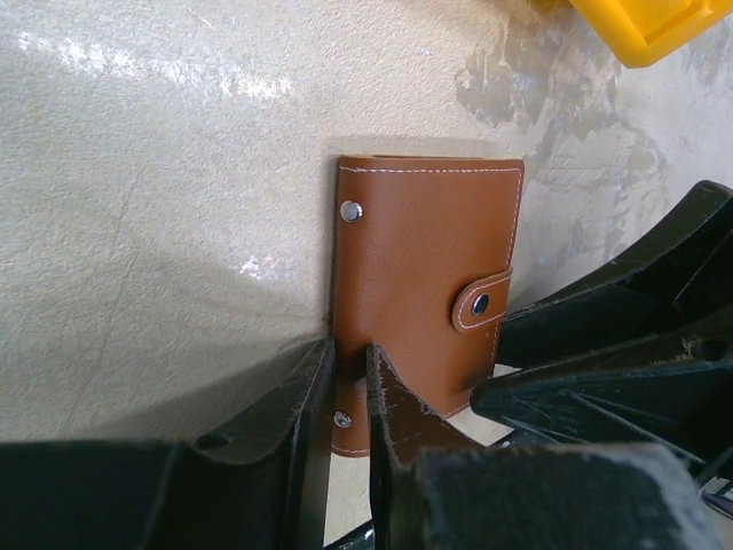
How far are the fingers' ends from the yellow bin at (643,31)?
15.8 cm
